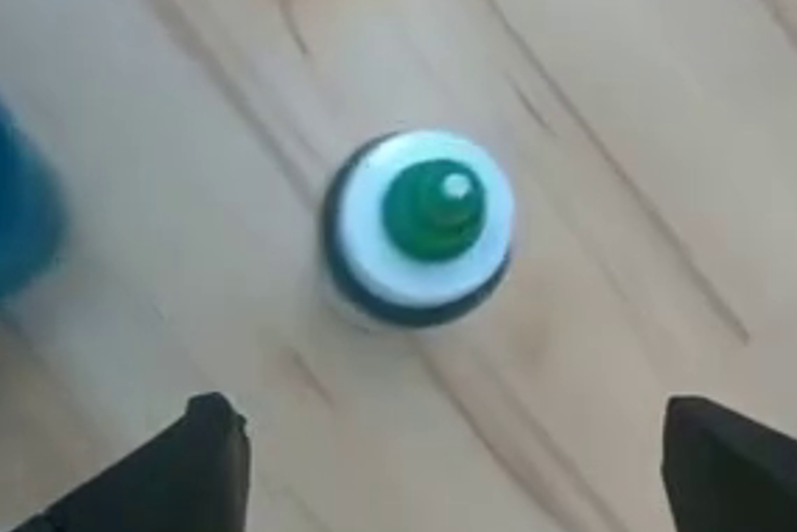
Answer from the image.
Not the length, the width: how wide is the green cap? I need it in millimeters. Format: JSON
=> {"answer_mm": 16}
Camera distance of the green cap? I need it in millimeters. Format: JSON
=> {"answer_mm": 135}
